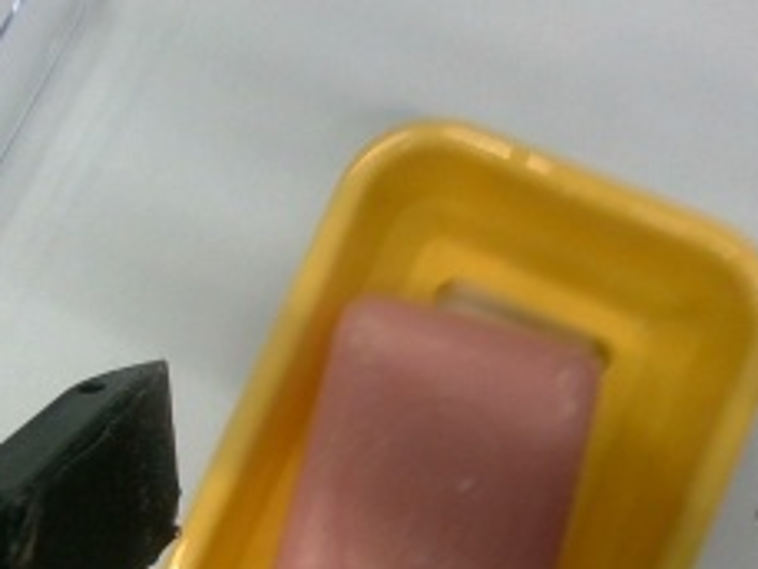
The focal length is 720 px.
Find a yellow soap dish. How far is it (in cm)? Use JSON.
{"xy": [690, 306], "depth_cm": 15.2}
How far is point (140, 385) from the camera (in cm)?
8.8
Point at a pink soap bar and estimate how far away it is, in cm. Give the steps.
Pixel: (431, 521)
Edge pixels: (298, 477), (557, 547)
Size in pixels = sqrt((557 - 298)^2 + (547 - 477)^2) = 268 px
Physical size ≈ 4.9 cm
Depth = focal length * physical size / size in pixels = 720 * 4.9 / 268 = 13.2 cm
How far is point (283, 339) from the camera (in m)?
0.14
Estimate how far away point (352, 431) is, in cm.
13.4
